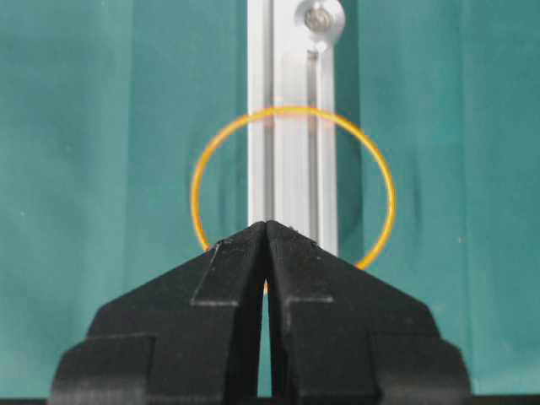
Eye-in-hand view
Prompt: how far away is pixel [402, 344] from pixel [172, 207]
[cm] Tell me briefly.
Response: My estimate is 33.1 cm.

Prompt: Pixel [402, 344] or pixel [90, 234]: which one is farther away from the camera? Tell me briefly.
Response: I'd go with pixel [90, 234].

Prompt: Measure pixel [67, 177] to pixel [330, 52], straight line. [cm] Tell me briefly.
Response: They're about 20.6 cm apart.

